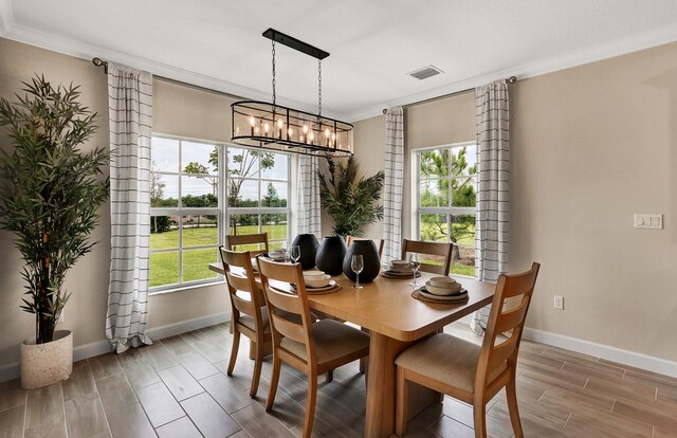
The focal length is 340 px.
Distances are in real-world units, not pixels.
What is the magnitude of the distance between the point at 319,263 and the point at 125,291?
180 centimetres

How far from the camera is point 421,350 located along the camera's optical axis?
6.09 feet

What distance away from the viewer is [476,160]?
3.72m

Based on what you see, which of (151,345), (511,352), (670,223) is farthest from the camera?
(151,345)

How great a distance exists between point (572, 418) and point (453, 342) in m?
0.89

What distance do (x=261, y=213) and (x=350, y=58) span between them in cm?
208

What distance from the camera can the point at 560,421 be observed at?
199 centimetres

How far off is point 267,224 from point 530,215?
2939 millimetres

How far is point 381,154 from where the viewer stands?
14.7 ft

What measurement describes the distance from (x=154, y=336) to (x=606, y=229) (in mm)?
4178

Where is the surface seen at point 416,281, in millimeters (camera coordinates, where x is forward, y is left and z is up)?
(2346, -541, -438)

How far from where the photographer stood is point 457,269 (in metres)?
4.04

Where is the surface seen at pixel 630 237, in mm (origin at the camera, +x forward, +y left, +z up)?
(2719, -2360, -149)

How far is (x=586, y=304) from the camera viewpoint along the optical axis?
2.94 metres

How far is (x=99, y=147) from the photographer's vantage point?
2918mm

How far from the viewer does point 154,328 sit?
3.27 m

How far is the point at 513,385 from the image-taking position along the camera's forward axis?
1.81 meters

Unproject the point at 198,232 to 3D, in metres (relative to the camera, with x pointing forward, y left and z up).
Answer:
(3.66, 1.52, -0.14)

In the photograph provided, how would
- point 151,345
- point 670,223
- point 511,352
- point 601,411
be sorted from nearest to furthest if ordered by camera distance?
point 511,352 < point 601,411 < point 670,223 < point 151,345

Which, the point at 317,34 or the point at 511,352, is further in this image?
the point at 317,34

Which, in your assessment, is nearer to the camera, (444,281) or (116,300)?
(444,281)

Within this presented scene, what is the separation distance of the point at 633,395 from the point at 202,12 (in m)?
3.93

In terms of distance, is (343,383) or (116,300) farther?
(116,300)
